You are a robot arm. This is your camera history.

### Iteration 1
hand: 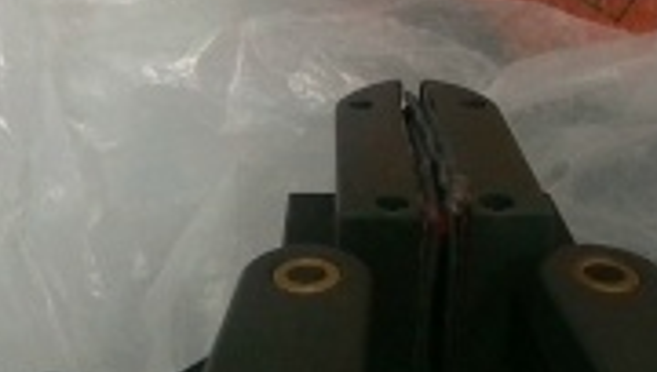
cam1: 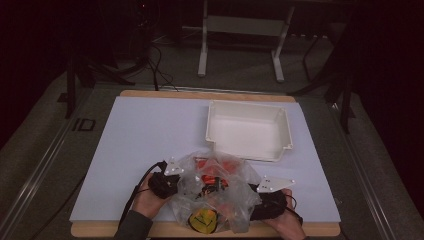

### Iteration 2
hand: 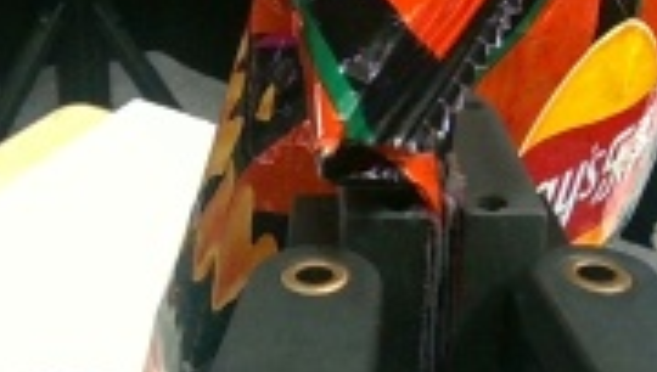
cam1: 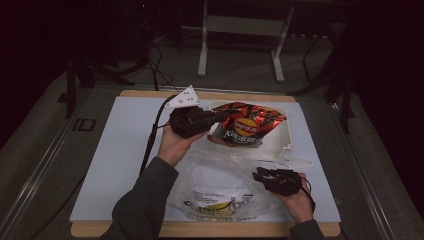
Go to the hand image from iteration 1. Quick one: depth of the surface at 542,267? I'd say 0.075 m.
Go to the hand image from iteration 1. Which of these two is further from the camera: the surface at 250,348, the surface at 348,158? The surface at 348,158 is farther.
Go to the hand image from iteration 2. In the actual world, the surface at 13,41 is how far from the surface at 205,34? About 0.372 m, straight-line.
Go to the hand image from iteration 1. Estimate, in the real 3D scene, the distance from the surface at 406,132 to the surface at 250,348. Looks like 0.045 m.
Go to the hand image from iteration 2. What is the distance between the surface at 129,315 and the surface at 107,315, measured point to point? Straight line: 0.012 m.
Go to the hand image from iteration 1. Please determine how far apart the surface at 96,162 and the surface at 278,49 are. 0.038 m
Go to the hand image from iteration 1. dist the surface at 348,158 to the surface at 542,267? I'd say 0.027 m.
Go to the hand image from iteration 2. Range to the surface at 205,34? It's roughly 1.493 m from the lens.
